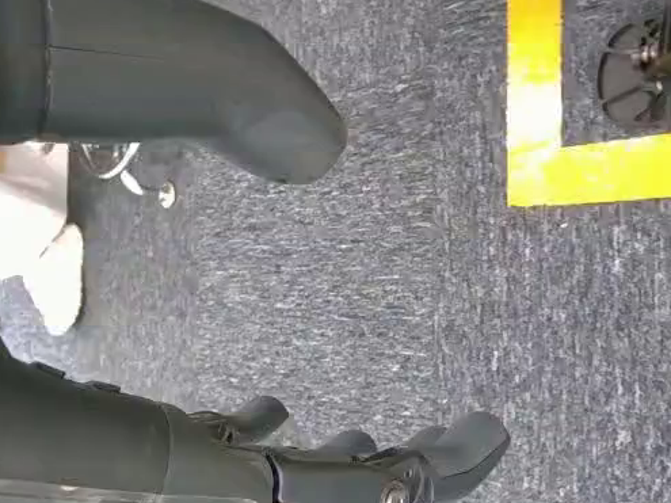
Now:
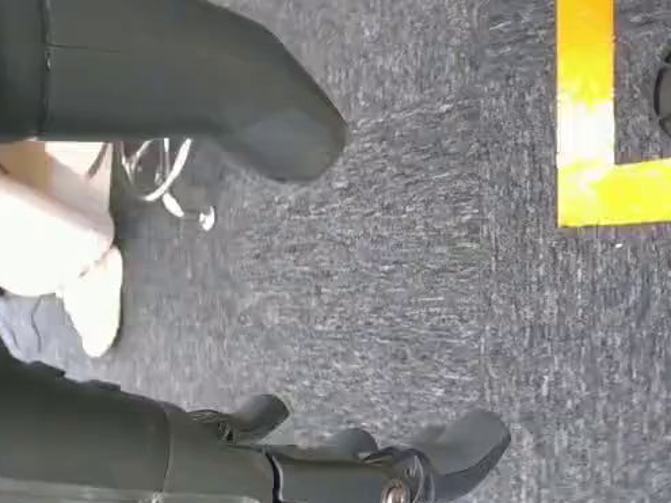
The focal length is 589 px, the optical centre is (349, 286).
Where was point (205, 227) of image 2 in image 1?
[165, 205]
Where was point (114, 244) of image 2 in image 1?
[71, 222]
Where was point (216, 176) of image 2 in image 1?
[174, 154]
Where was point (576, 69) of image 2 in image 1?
[526, 51]
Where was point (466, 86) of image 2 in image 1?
[421, 66]
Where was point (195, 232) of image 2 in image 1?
[155, 210]
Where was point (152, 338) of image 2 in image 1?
[114, 317]
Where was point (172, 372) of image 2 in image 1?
[135, 350]
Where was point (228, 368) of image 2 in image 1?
[190, 346]
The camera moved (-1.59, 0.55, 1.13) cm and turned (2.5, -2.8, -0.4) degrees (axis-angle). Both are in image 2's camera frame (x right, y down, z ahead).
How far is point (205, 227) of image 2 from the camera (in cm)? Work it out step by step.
Same point in image 1: (165, 205)
Lens distortion: small
Corrected for the turn = (165, 205) rotated by (-2.5, 2.8, 0.4) degrees = (197, 231)
Parallax in x = 197 − 205 = -8 px, too small to triangulate
Depth by eye ≈ 94.3 cm
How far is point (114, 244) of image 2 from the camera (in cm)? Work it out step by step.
Same point in image 1: (71, 222)
Lens distortion: small
Corrected for the turn = (71, 222) rotated by (-2.5, 2.8, 0.4) degrees = (107, 247)
Parallax in x = 107 − 114 = -7 px, too small to triangulate
Depth by eye ≈ 114.0 cm
